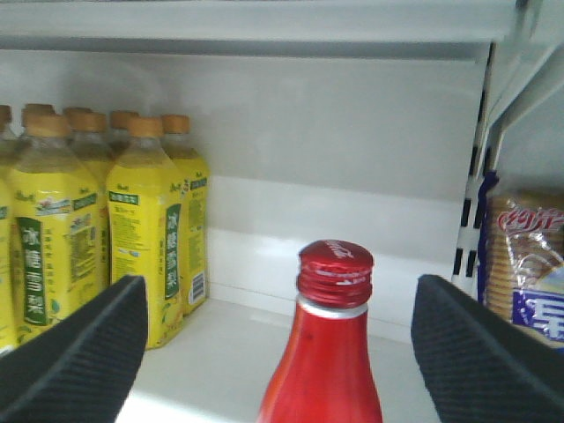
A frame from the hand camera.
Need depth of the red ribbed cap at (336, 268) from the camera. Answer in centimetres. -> 14.9 cm
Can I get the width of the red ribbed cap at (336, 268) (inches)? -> 1.0 in
